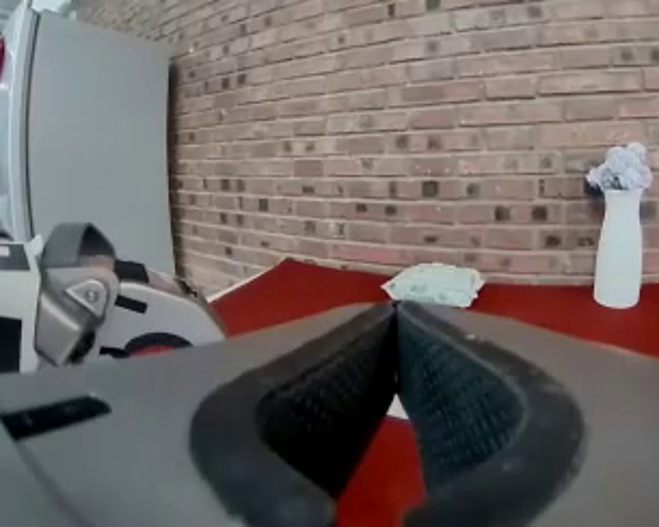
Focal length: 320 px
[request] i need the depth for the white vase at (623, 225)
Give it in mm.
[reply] 469
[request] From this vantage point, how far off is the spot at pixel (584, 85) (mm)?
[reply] 485
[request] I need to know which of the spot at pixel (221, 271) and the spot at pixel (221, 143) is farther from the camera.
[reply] spot at pixel (221, 271)
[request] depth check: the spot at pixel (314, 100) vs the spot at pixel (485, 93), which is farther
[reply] spot at pixel (314, 100)
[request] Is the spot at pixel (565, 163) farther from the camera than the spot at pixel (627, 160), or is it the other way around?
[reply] spot at pixel (565, 163)
